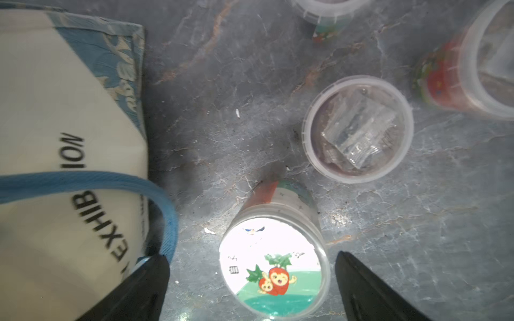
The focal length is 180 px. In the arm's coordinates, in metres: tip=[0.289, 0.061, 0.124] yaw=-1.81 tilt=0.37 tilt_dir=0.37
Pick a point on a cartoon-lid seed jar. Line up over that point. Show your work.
Cartoon-lid seed jar: at (274, 267)
Spot straight below the gripper: (263, 228)
Offset right in the image: about 0.009 m
Offset up in the image: about -0.028 m
Image right, in the arm's axes = (cos(yaw), sin(yaw)) = (cos(-1.81), sin(-1.81)) = (-0.237, -0.972)
Image up, in the arm's axes = (-sin(yaw), cos(yaw)) = (0.972, -0.237)
Move = offset right * image right + offset up * image up = 0.009 * (-0.237, -0.972) + (-0.028) * (0.972, -0.237) = (-0.029, -0.002) m
Goal = tip + move = (0.289, 0.061) + (-0.029, -0.002) = (0.260, 0.059) m
Distance to move = sqrt((-0.029)^2 + (-0.002)^2) = 0.029 m
Lined up to begin with (within 0.02 m)? 0.029 >= 0.02, so no
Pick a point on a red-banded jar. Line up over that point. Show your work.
Red-banded jar: at (459, 69)
Spot straight below the gripper: (263, 228)
Offset right in the image: about 0.114 m
Offset up in the image: about 0.099 m
Image right, in the arm's axes = (cos(yaw), sin(yaw)) = (cos(-1.81), sin(-1.81)) = (-0.237, -0.972)
Image up, in the arm's axes = (-sin(yaw), cos(yaw)) = (0.972, -0.237)
Move = offset right * image right + offset up * image up = 0.114 * (-0.237, -0.972) + 0.099 * (0.972, -0.237) = (0.069, -0.134) m
Goal = tip + move = (0.289, 0.061) + (0.069, -0.134) = (0.358, -0.073) m
Distance to move = sqrt(0.069^2 + (-0.134)^2) = 0.151 m
Lined up to begin with (within 0.02 m)? 0.151 >= 0.02, so no
